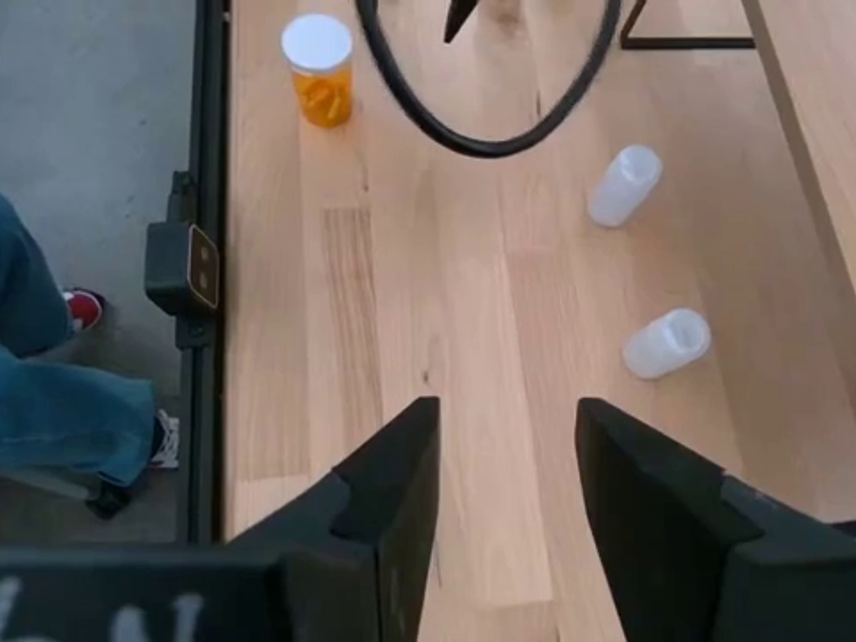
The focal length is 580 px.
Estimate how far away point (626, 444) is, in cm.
8.5
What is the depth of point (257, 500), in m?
0.35
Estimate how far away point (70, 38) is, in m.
1.37
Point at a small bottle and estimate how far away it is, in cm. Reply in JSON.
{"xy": [314, 36], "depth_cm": 37.4}
